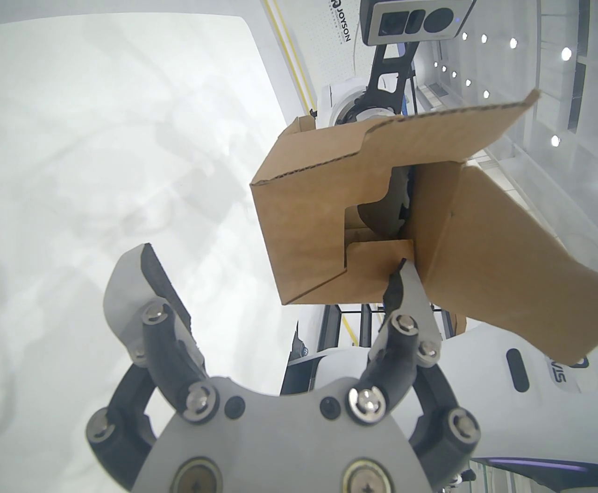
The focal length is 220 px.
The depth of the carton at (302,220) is 0.105 m.
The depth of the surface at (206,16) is 0.356 m.
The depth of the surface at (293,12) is 2.109 m.
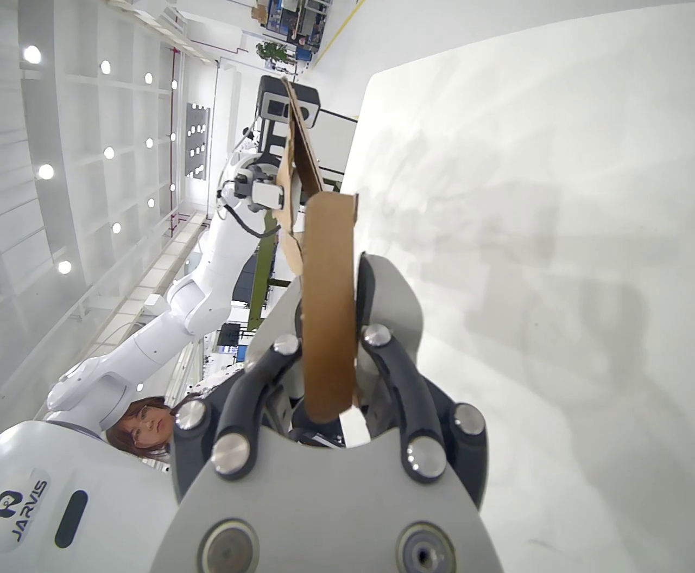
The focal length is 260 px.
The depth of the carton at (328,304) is 0.088 m.
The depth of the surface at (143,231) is 5.457 m.
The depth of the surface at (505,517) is 0.167 m.
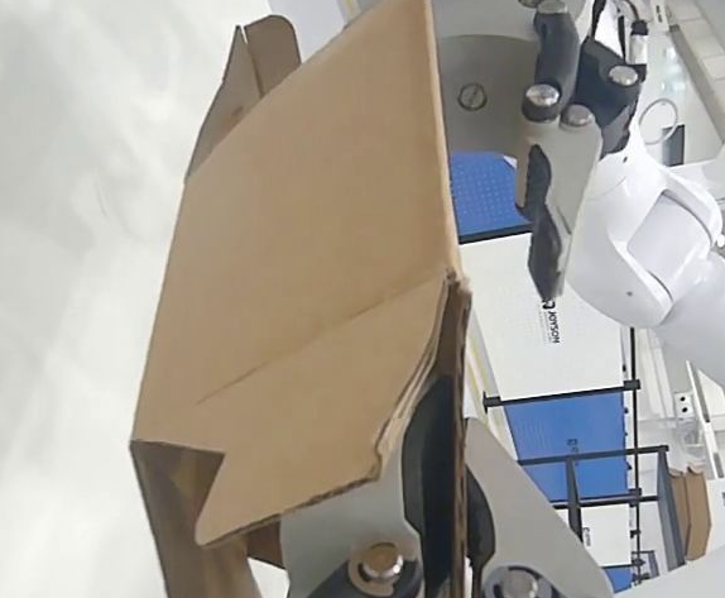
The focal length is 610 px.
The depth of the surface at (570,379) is 3.932 m.
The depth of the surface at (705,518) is 1.713 m.
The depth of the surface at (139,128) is 0.406 m.
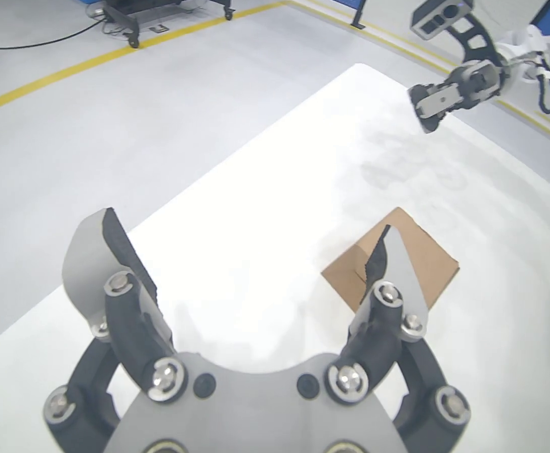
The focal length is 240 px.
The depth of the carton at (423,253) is 0.240 m.
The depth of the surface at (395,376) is 0.251 m.
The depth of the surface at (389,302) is 0.084 m.
